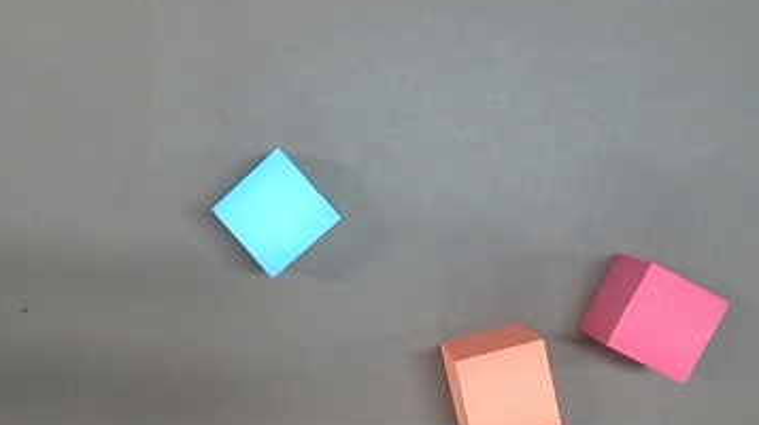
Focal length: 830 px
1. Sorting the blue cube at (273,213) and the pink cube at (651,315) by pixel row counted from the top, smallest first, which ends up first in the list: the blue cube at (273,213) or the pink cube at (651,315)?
The blue cube.
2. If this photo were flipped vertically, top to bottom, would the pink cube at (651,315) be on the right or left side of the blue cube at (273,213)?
Right.
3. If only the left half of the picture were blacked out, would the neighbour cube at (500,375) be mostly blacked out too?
No.
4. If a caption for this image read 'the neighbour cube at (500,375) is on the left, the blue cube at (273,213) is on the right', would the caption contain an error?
Yes.
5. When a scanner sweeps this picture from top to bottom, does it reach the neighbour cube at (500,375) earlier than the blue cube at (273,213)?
No.
